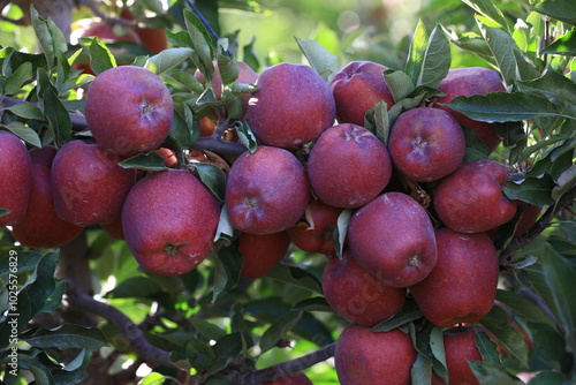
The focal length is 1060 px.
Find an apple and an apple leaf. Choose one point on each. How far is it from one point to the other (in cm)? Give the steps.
Apple: pixel (169, 221), depth: about 82.5 cm
Apple leaf: pixel (319, 58), depth: about 94.9 cm
Gap in the image plane: about 18.7 cm
Depth gap = 94.9 - 82.5 = 12.4 cm
Distance = sqrt(gap in the image plane^2 + depth gap^2) = sqrt(18.7^2 + 12.4^2) = 22.4 cm
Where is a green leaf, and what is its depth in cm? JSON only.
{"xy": [67, 338], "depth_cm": 86.6}
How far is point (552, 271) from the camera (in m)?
0.718
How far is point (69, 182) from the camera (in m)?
0.845
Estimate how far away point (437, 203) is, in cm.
84.6
